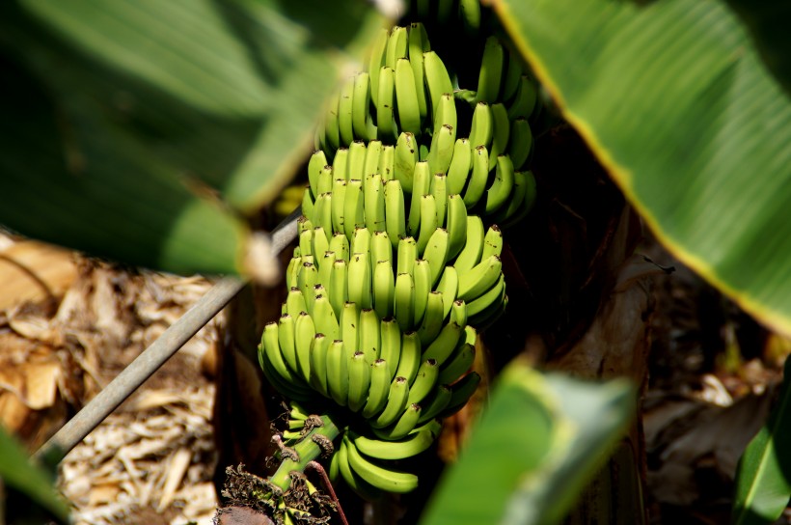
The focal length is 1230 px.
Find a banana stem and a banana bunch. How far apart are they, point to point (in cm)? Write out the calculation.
Banana stem: at (306, 452), depth ≈ 206.2 cm
Banana bunch: at (428, 132), depth ≈ 219.5 cm
Gap across the image ≈ 59.0 cm
Depth gap = 219.5 - 206.2 = 13.3 cm
Distance = sqrt(gap across the image^2 + depth gap^2) = sqrt(59.0^2 + 13.3^2) = 60.5 cm
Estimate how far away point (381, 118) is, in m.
2.14
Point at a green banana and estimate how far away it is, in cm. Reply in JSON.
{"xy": [407, 97], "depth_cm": 212.9}
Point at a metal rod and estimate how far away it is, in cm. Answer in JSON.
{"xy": [156, 354], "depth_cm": 216.1}
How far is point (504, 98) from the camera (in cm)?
218.2
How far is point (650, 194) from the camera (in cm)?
166.3
